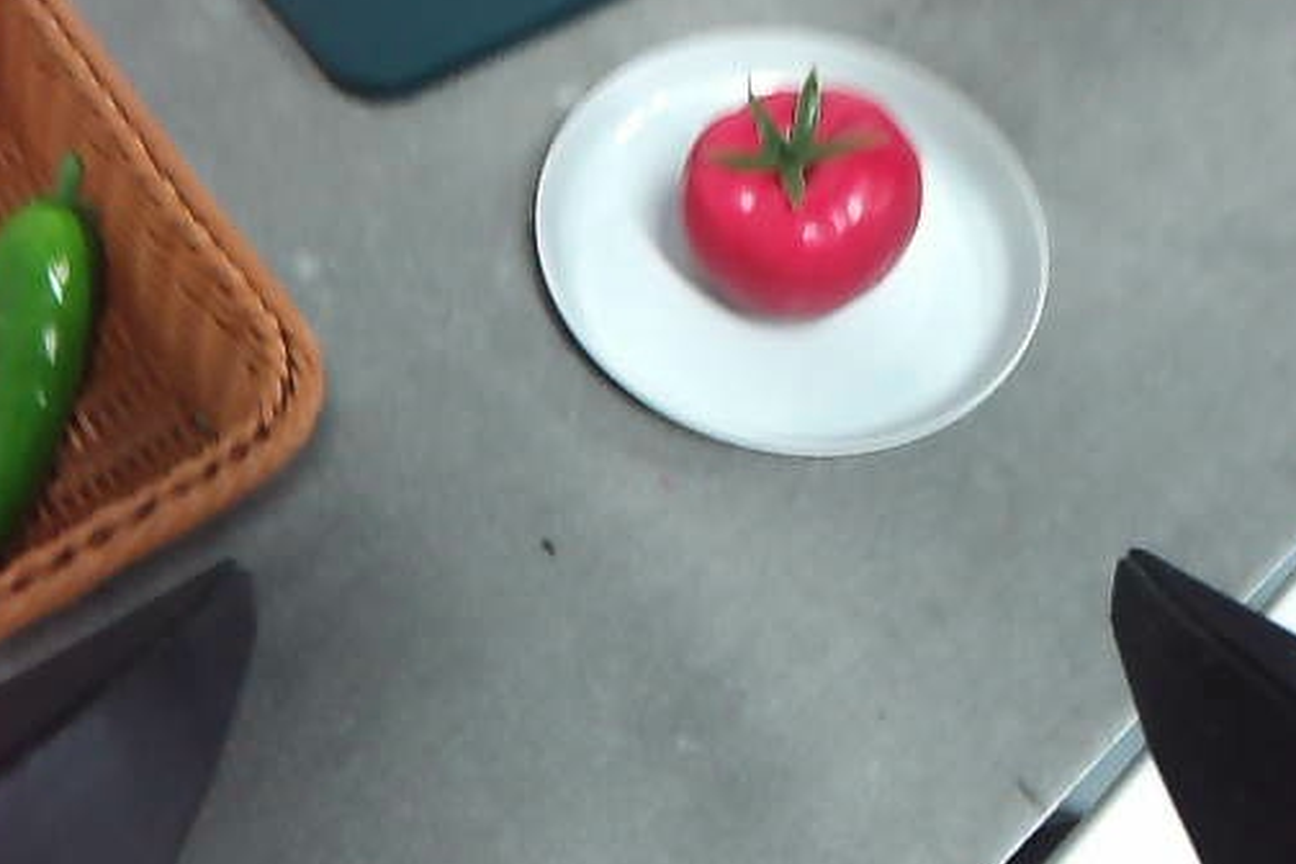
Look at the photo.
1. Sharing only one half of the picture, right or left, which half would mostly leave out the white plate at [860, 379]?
left
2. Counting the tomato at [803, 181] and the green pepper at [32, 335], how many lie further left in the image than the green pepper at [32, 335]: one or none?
none
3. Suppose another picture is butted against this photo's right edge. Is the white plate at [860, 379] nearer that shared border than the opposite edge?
yes
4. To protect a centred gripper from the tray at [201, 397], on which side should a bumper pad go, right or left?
left
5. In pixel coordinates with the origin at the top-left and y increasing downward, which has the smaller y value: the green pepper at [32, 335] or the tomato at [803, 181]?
the tomato
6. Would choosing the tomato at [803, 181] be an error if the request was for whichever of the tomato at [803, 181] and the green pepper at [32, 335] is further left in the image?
yes
